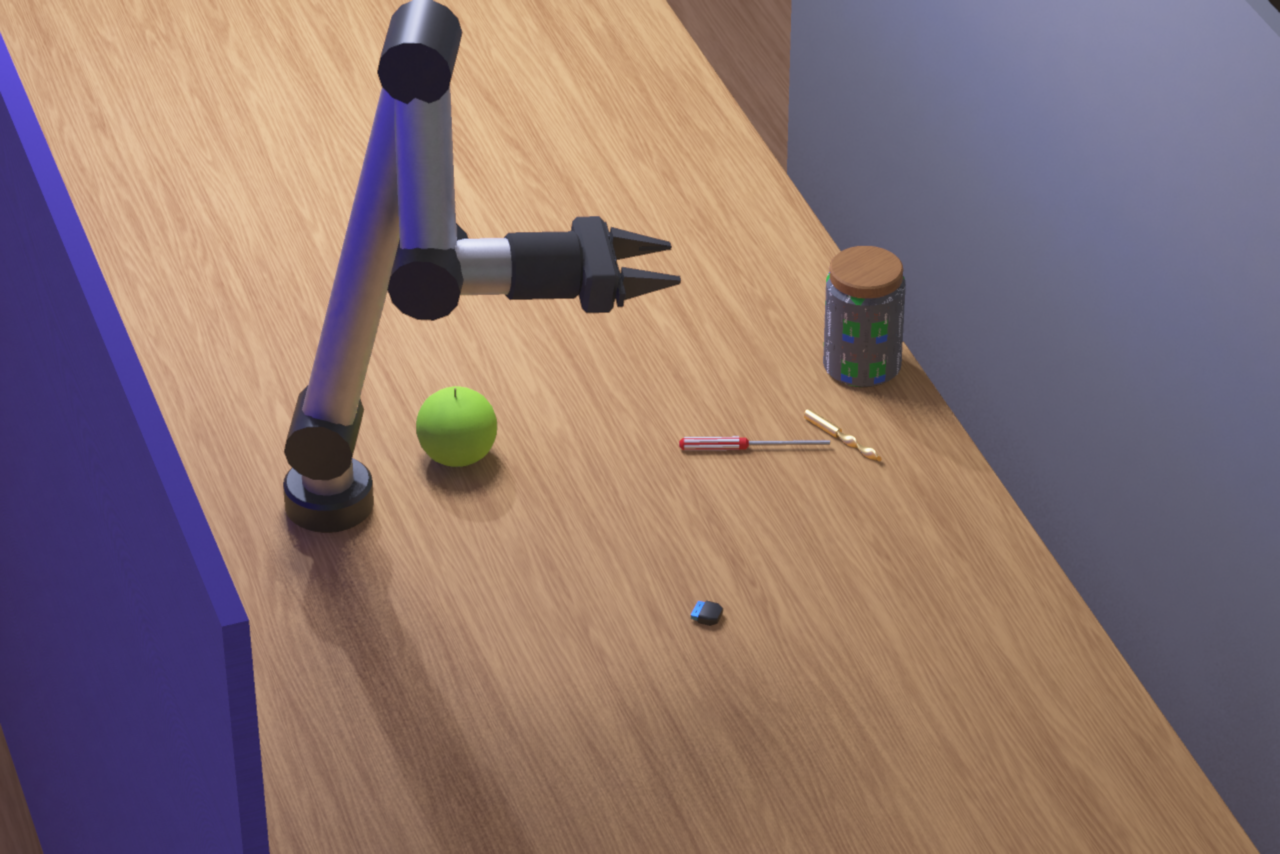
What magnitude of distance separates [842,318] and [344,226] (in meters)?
0.60

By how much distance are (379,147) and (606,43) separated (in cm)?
99.0

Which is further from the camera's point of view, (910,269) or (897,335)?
(910,269)

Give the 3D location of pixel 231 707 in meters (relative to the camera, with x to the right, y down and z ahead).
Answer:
(-0.292, 0.201, 2.659)

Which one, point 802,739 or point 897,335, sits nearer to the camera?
point 802,739

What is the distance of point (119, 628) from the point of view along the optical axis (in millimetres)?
3161

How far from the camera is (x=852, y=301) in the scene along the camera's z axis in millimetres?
3690

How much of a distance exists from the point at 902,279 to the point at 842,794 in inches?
24.98

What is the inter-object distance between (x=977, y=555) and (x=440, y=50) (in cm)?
74.0

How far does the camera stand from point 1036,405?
4.30 metres

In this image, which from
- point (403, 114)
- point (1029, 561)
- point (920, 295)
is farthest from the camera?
point (920, 295)

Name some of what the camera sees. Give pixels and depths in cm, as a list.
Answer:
- jar (864, 316): 369.5 cm
- screwdriver (734, 443): 367.0 cm

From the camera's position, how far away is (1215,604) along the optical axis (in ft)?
12.92

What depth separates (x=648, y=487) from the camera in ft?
11.92

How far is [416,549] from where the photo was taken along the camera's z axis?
355.8cm

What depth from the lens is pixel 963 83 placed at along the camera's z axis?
14.121 feet

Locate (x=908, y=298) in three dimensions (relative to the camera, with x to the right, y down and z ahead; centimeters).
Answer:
(33.5, -16.0, 463.3)

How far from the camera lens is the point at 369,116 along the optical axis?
4.15 meters
